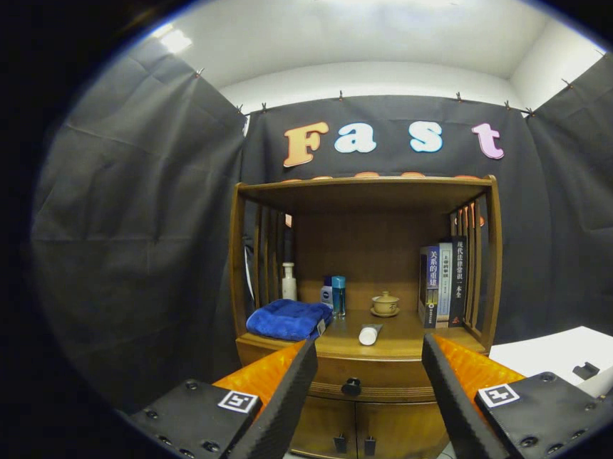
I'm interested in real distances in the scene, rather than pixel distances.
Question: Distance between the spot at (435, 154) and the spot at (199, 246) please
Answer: I'd say 52.3 in.

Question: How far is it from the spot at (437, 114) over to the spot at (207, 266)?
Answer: Approximately 63.0 in.

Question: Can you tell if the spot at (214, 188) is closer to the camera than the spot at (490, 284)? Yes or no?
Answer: No.

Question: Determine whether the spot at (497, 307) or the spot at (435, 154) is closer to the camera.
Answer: The spot at (497, 307) is closer to the camera.

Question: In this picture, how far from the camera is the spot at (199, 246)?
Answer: I'd say 42.4 in.

